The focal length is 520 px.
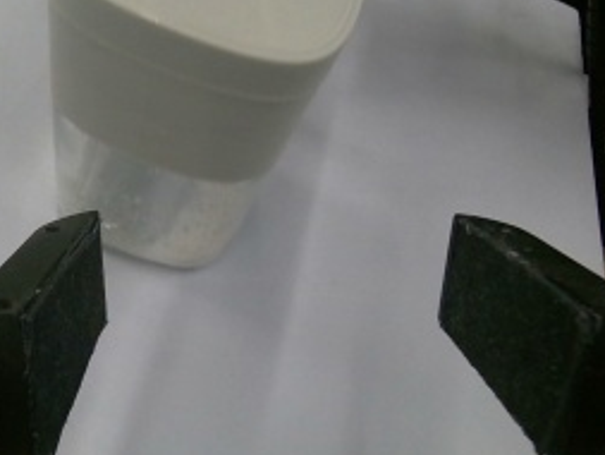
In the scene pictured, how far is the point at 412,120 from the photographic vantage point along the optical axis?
291 mm

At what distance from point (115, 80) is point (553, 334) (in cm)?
10.0

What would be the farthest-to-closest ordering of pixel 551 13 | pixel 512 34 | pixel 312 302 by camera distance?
pixel 551 13 > pixel 512 34 > pixel 312 302

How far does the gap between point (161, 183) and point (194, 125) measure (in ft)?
0.090

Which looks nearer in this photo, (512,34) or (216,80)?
(216,80)

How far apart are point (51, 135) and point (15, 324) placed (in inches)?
6.65

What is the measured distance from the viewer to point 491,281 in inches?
3.82

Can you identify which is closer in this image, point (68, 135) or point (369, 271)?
point (68, 135)

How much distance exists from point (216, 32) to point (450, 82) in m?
0.238

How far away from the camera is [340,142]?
0.869 feet

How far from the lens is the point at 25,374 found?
6.3cm

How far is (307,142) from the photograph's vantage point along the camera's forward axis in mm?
257

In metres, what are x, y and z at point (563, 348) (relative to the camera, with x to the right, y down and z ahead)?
(0.037, 0.017, 0.081)

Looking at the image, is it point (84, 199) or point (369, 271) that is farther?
point (369, 271)

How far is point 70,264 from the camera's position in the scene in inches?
3.13

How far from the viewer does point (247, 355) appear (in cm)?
19.5

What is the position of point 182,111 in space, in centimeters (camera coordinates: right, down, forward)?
(-2.8, -2.7, 12.1)

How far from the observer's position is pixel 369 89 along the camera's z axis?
29.0 cm

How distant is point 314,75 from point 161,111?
37mm

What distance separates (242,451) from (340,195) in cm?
12.3

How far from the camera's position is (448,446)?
0.209 meters

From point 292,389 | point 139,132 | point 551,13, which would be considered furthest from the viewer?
point 551,13

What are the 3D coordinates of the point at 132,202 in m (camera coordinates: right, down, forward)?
(-0.053, -0.008, 0.158)
